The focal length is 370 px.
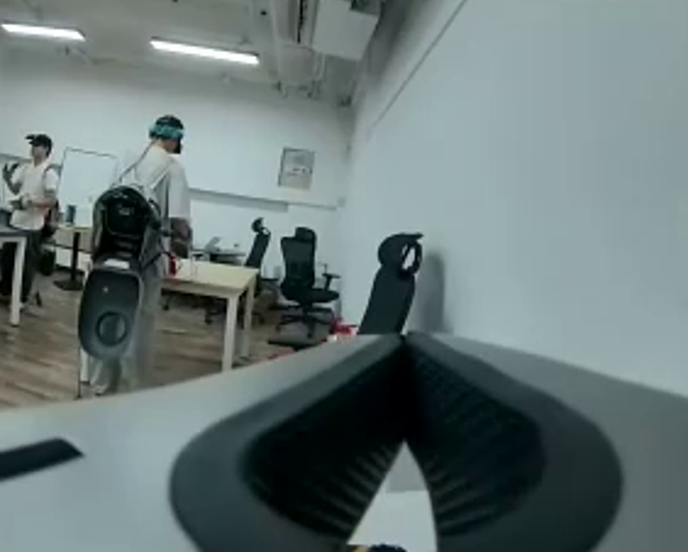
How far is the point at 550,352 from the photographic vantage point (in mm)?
731

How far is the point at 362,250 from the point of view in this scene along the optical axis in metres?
3.243

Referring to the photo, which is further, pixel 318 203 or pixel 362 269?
pixel 318 203

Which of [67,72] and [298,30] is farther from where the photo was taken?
[67,72]

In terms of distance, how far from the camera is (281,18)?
3.271 m

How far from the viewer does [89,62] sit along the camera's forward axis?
13.847 feet

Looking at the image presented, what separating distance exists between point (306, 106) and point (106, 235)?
359.3cm

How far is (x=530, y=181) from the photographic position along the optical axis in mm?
801

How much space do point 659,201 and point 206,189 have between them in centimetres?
501.2

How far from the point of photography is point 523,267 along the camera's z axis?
0.840m

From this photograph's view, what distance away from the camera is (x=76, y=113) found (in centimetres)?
435.9

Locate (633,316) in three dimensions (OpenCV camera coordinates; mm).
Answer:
(460, 97, 512)

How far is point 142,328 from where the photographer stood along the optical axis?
2021 millimetres

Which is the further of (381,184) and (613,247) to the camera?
(381,184)

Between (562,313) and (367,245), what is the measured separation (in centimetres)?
237.2

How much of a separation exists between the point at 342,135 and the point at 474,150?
395.0 cm

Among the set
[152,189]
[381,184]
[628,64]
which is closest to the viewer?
[628,64]

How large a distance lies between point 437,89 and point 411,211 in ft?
2.069

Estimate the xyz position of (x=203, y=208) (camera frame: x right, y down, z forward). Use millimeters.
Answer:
(-1892, -820, 4827)

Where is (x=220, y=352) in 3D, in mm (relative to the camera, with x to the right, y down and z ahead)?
(-1070, 698, 3336)

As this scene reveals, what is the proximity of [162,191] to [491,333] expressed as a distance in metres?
1.778

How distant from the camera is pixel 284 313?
16.429ft

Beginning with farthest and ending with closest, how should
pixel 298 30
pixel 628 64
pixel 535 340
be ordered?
pixel 298 30
pixel 535 340
pixel 628 64
